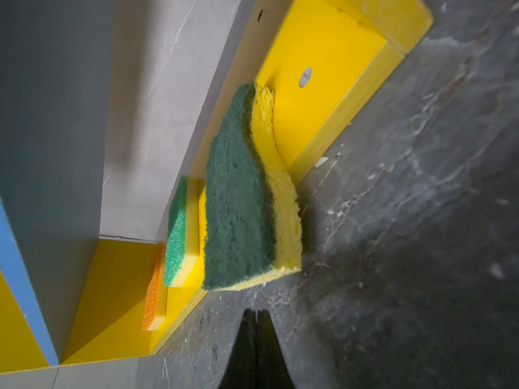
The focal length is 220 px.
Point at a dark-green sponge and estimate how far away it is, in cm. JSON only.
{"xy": [240, 247], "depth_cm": 10.3}
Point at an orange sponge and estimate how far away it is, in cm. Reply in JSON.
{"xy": [155, 305], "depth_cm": 31.9}
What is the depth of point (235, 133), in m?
0.136
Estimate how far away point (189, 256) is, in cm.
22.3
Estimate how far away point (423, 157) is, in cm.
7.2
